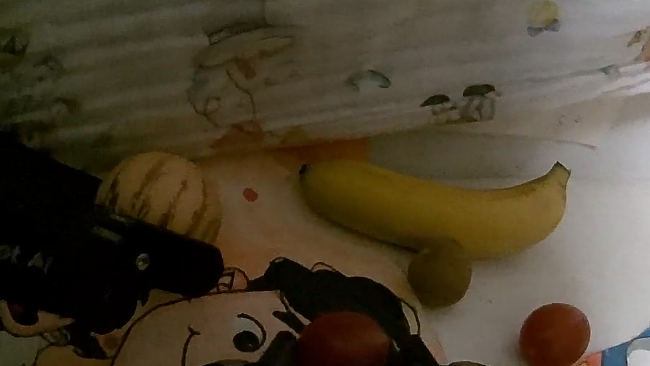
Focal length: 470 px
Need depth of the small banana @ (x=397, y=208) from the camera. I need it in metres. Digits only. 0.198
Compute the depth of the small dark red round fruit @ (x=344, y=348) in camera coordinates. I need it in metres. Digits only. 0.145
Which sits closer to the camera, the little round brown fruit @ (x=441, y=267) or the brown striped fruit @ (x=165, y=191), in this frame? brown striped fruit
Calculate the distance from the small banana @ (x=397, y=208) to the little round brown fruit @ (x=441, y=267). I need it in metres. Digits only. 0.033
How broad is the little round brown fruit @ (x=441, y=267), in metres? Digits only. 0.026
